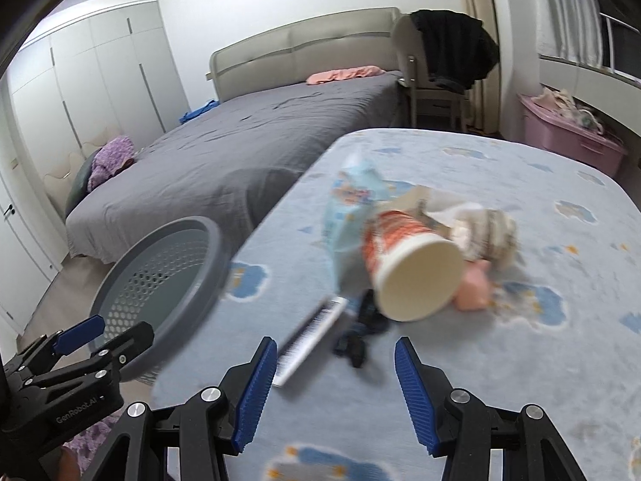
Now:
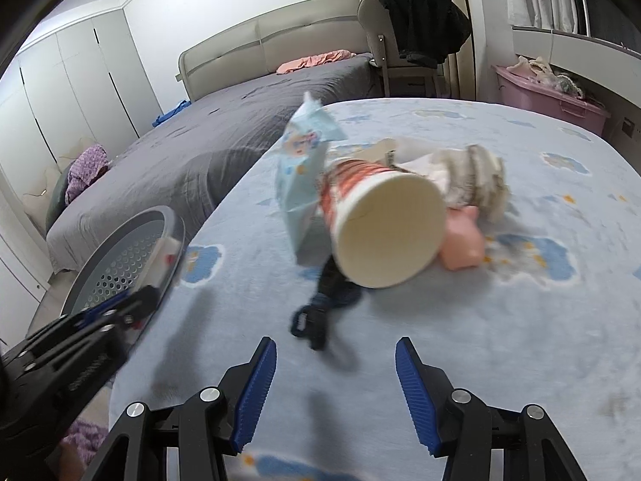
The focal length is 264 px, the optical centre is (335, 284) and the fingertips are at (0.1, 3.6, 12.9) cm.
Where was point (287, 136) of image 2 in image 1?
[338, 183]
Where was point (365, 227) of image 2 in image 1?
[401, 275]
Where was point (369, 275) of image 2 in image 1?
[399, 311]
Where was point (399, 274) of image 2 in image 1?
[421, 311]
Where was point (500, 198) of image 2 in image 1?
[509, 251]
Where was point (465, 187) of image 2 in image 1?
[481, 243]
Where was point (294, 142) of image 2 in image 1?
[344, 191]
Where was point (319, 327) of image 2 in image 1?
[359, 351]
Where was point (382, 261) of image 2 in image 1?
[410, 301]
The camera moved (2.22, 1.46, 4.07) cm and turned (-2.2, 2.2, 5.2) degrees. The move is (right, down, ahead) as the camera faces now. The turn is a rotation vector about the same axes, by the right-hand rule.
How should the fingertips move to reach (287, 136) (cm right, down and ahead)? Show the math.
In image 1: (338, 183)
Lens distortion: too large to triangulate
Depth ≈ 16.7 cm
Right of the camera ≈ -3.5 cm
Down from the camera ≈ -10.7 cm
From the fingertips = (right, down, depth) - fingertips = (-3.5, -10.7, 16.7) - (0.1, 3.6, 12.9) = (-3.6, -14.3, 3.8) cm
Is that point where the fingertips would close? no
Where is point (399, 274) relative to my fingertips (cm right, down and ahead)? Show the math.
In image 1: (421, 311)
Lens distortion: too large to triangulate
Depth ≈ 16.3 cm
Right of the camera = (x - centre x) · depth / focal length = (399 - 335) · 16.3 / 264 = 4.0 cm
Down from the camera = (y - centre y) · depth / focal length = (274 - 284) · 16.3 / 264 = -0.6 cm
From the fingertips = (right, down, depth) - fingertips = (4.0, -0.6, 16.3) - (0.1, 3.6, 12.9) = (3.9, -4.2, 3.4) cm
Is that point where the fingertips would close? no
